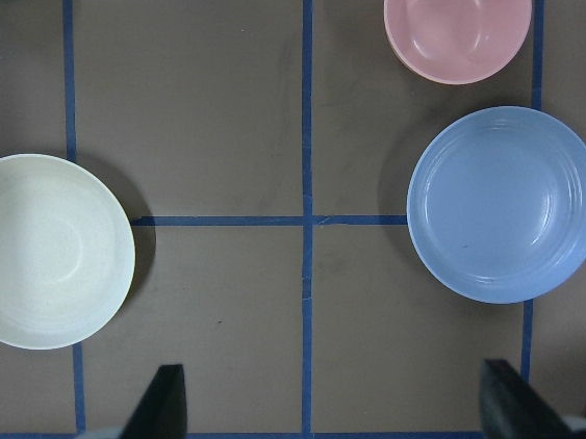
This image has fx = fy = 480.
Input: Should a person facing the camera turn right to look at the pink plate at [456, 3]?
Output: no
Input: To group a napkin with the blue plate at [505, 196], which side of the photo, right or left, should it be placed on?
Output: right
